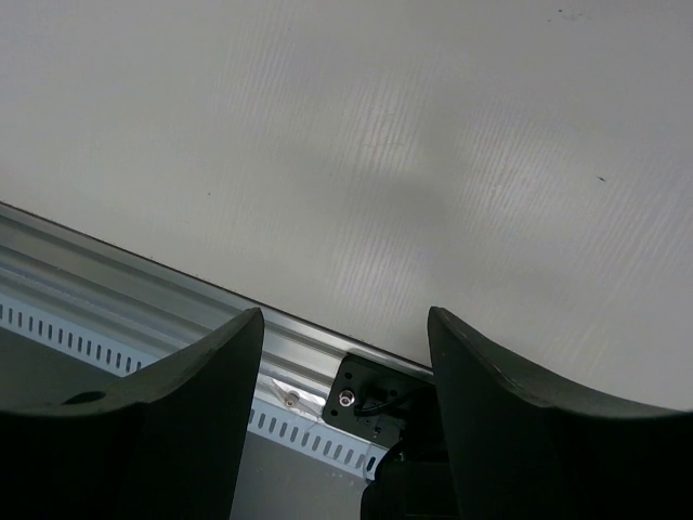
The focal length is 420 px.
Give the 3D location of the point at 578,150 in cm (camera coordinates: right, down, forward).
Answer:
(15.7, -7.8, 28.4)

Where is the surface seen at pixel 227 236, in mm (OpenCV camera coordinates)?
(-100, -24, 351)

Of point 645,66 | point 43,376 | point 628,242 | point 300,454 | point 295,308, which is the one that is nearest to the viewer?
point 645,66

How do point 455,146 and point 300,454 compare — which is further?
point 300,454

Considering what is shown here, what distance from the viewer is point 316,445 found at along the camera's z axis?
1.280 ft

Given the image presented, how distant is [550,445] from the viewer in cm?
6.0

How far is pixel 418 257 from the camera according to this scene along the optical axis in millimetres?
326

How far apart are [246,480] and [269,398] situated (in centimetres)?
11.0

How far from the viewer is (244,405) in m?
0.124

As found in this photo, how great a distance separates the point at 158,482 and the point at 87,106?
0.367 m

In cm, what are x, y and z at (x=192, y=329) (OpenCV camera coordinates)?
(-14.1, 5.8, 38.1)

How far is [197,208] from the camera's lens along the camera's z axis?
34.9 centimetres

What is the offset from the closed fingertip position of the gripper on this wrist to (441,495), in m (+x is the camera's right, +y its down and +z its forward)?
(0.053, 0.109, 0.082)

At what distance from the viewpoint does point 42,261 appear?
391mm

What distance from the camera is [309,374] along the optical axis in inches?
14.65

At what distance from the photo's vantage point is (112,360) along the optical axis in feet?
1.338

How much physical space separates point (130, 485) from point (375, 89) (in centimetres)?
28.8

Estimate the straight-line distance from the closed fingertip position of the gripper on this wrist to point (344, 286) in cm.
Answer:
19.5

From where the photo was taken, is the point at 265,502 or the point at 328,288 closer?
the point at 328,288

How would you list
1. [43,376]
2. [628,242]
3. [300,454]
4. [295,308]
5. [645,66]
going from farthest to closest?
[43,376]
[300,454]
[295,308]
[628,242]
[645,66]

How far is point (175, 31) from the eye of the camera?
0.312 meters

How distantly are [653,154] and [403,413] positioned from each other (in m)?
0.264

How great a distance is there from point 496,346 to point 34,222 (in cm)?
42.9

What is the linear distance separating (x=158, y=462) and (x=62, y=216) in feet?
1.274

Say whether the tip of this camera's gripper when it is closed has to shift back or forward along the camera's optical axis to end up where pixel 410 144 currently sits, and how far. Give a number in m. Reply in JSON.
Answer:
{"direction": "forward", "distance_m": 0.154}

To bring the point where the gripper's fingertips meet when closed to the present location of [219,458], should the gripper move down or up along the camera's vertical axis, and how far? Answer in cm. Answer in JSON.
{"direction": "down", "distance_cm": 2.9}

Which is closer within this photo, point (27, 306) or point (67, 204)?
point (67, 204)
